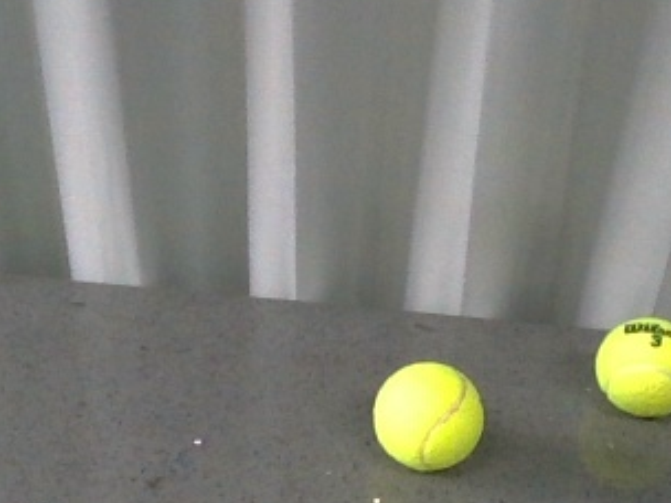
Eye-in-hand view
Input: Pixel (484, 493) — depth? Reply in plain English.
Output: 0.524 metres or so.
Input: Which is farther out, pixel (294, 499) or pixel (590, 418)? Reply in plain English.
Output: Pixel (590, 418), it's more distant.
Input: I need to know: is pixel (268, 177) nearer the camera than pixel (78, 422) is?
Output: No
